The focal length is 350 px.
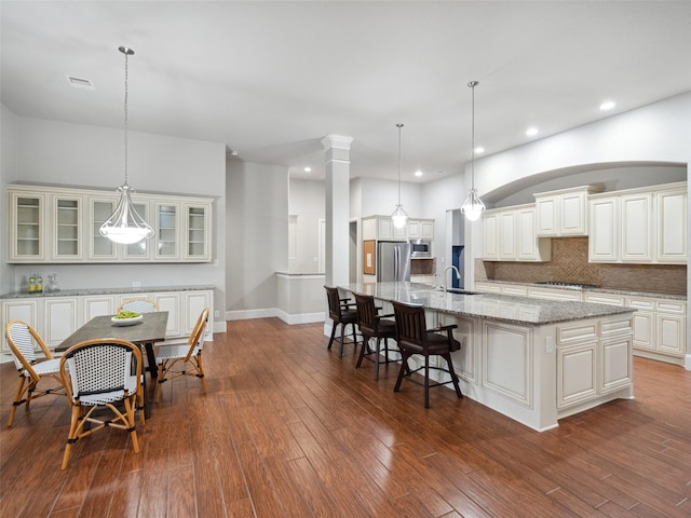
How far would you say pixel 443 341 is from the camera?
129 inches

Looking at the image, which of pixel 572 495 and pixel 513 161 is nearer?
pixel 572 495

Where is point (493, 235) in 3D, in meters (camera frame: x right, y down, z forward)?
(2.91, -0.46, 6.77)

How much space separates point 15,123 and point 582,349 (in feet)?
23.6

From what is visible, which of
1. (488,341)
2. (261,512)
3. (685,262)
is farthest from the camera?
(685,262)

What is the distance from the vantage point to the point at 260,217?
731 cm

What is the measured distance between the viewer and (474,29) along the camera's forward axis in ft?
9.43

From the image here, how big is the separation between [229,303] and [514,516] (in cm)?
628

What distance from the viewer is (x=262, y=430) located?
2.78 metres

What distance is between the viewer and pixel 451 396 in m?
3.38

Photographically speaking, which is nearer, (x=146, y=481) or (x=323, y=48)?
(x=146, y=481)

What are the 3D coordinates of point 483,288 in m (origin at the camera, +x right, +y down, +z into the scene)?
(2.75, 0.59, 6.91)

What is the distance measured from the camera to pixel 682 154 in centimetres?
405

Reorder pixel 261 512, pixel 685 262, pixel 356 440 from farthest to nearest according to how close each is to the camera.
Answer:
pixel 685 262, pixel 356 440, pixel 261 512

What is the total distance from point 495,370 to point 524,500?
121 cm

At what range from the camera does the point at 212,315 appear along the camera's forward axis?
573cm

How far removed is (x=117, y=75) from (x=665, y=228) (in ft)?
21.7

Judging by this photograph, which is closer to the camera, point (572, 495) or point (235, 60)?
point (572, 495)

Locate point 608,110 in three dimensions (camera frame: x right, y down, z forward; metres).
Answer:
(3.40, -1.92, 4.47)

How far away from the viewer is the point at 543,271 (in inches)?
249

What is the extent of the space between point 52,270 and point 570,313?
6.43 metres

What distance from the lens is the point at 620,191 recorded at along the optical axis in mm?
4738

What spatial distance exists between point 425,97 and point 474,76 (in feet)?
2.10
